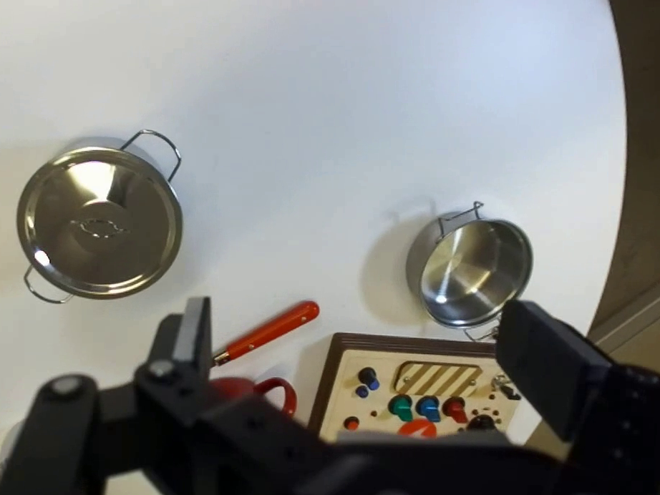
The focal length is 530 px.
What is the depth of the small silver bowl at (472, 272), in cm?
40.8
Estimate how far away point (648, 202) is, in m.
1.336
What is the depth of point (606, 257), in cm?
47.7
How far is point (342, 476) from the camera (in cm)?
7.7
